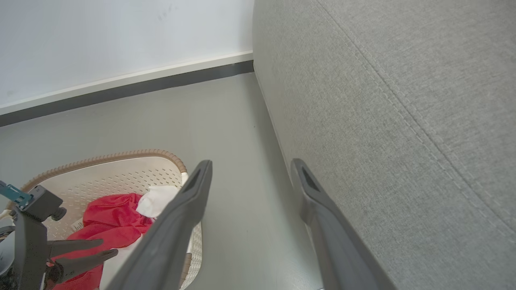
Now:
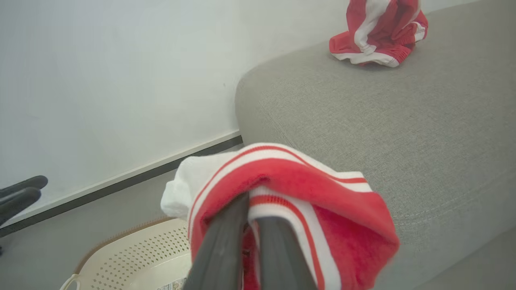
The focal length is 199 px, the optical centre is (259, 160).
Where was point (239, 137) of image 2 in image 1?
[249, 62]
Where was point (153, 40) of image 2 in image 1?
out of view
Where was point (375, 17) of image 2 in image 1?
out of view
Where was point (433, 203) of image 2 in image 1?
out of view
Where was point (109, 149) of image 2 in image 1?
[70, 47]
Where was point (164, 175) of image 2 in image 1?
[147, 96]
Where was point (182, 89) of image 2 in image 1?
out of view
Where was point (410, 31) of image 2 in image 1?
out of view
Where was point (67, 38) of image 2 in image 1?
out of view
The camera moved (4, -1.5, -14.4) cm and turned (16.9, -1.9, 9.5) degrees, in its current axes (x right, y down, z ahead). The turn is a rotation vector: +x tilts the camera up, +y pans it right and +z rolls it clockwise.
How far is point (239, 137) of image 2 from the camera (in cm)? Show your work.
Match in image 1: (249, 62)
Lens distortion: small
With the camera's turn undone = (249, 62) rotated by (-16.9, 1.9, -9.5) degrees = (246, 129)
Disparity in y = 129 - 137 = -8 px, too small to triangulate
Depth by eye ≈ 81.6 cm
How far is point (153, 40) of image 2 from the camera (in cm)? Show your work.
Match in image 1: out of view, so can't triangulate
Depth by eye ≈ 53.1 cm
